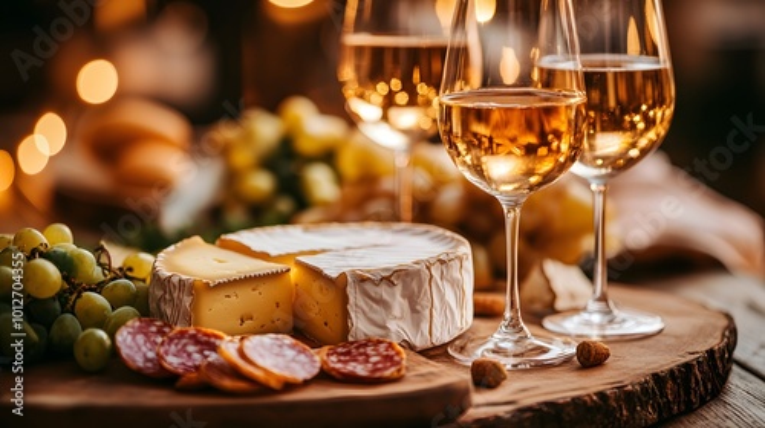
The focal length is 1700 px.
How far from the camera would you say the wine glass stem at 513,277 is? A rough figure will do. 94 cm
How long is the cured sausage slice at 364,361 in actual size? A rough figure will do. 4 cm
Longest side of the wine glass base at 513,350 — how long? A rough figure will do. 7 cm
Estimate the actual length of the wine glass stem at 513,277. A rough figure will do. 8 cm
